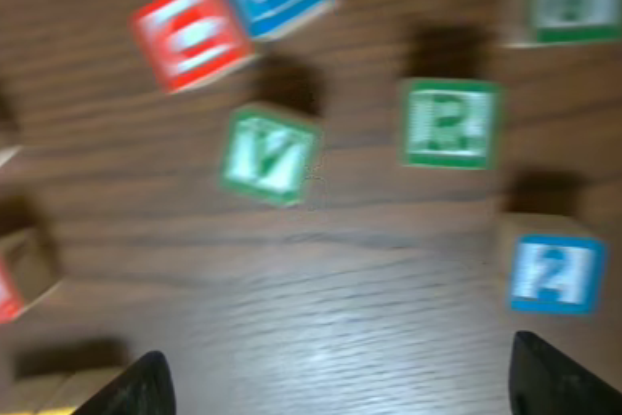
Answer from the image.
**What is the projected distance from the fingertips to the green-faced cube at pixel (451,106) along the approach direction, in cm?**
10.3 centimetres along the approach axis.

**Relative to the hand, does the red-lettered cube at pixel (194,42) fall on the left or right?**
Left, as far as I can tell.

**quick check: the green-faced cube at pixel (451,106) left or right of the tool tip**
Right!

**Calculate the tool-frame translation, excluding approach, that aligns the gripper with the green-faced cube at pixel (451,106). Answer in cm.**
Move 4.2 centimetres right and 2.6 centimetres up.

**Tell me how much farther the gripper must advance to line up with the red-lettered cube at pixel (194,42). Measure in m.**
Approx. 0.112 metres.

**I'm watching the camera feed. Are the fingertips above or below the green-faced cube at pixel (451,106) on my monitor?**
In the photo, the fingertips are below the green-faced cube at pixel (451,106).

